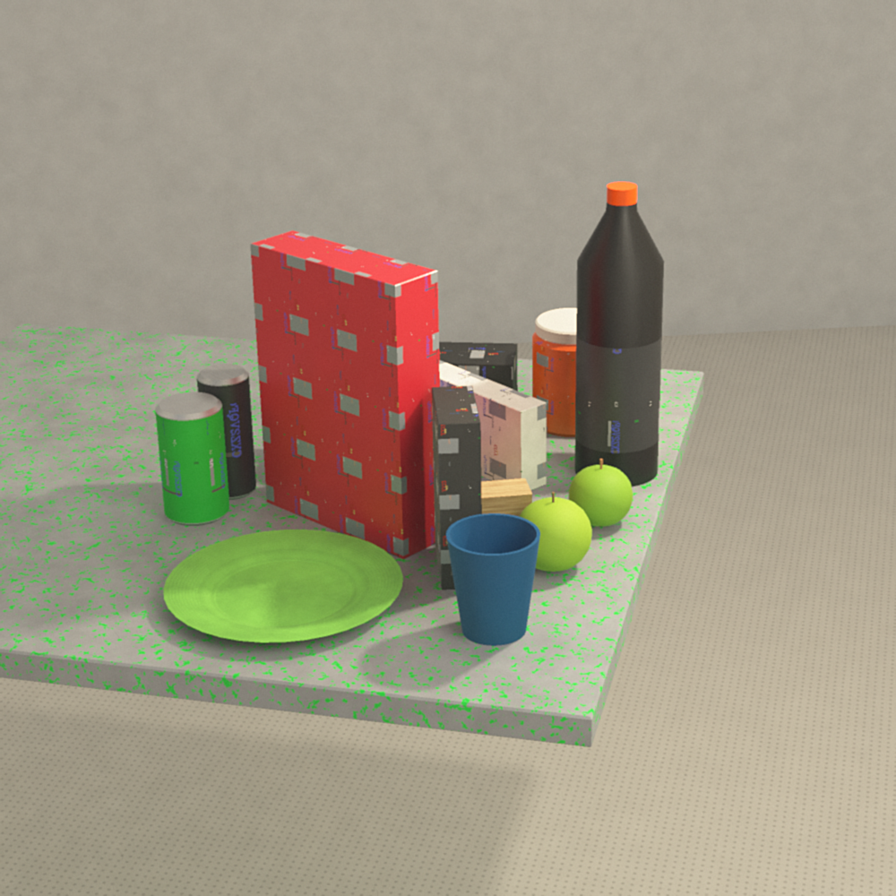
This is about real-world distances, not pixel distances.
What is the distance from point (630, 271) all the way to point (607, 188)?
85mm

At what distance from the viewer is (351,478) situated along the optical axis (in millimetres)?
1806

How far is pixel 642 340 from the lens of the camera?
1870 mm

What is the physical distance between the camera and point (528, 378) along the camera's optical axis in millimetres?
2216

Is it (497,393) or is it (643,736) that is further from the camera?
(643,736)

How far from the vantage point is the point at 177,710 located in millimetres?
2953

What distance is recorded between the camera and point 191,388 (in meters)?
2.207

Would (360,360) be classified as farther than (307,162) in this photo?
No

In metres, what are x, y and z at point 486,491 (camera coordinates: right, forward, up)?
(0.037, 1.792, -0.042)

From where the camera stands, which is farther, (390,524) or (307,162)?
(307,162)

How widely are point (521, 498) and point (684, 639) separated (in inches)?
55.51

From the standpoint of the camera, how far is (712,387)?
13.632ft

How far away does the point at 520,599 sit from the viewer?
1621 millimetres

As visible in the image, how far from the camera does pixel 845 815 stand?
2.659 m

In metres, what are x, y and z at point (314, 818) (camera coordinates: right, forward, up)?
(-0.193, 2.677, -0.535)

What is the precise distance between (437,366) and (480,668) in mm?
309

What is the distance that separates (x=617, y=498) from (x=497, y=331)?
2622 millimetres
